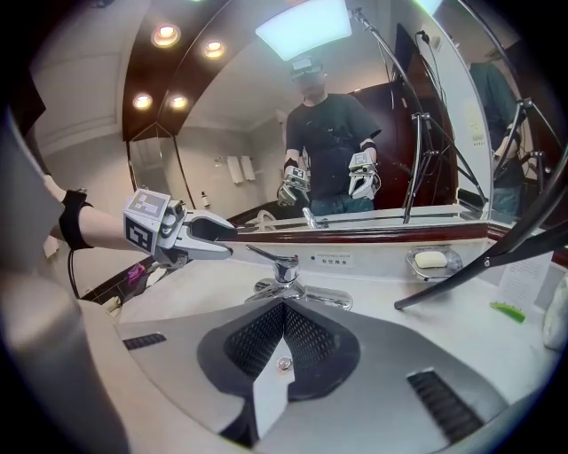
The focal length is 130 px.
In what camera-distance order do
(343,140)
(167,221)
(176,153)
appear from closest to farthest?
1. (167,221)
2. (343,140)
3. (176,153)

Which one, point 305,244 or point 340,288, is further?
point 305,244

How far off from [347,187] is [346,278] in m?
0.632

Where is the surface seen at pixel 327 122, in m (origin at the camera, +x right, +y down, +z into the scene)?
(0.251, -0.618, 0.640)

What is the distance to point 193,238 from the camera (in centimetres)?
20.8

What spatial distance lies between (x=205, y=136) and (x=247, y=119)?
70.2 cm

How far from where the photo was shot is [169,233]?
0.182 metres

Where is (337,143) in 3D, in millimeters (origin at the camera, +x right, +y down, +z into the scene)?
(308, -500, 673)

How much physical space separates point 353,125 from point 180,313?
114.9 centimetres

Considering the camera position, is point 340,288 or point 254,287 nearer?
point 340,288

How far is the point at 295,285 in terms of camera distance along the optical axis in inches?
10.70

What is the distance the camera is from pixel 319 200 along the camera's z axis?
907mm

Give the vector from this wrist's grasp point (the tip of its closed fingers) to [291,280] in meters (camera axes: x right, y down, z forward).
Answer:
(0.021, 0.055, 0.162)

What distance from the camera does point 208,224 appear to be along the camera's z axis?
25.9 centimetres

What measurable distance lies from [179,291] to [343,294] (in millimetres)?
615

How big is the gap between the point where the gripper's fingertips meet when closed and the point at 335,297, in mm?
222

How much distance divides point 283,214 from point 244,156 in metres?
1.053

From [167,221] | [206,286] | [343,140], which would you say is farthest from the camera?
[343,140]

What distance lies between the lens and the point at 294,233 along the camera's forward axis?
360 mm

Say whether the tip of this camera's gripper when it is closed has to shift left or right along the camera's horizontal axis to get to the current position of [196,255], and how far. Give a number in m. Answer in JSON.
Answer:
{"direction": "left", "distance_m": 0.147}

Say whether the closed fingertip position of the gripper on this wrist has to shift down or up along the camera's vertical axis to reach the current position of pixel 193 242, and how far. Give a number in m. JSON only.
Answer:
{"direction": "up", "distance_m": 0.030}

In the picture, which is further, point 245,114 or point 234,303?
point 245,114

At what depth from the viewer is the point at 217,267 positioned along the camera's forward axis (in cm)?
58.8

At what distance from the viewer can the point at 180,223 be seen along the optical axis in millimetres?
208

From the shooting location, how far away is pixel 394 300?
205 millimetres

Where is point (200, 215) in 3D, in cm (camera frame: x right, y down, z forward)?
(-17.3, -2.7, 24.8)

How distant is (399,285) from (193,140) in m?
2.019
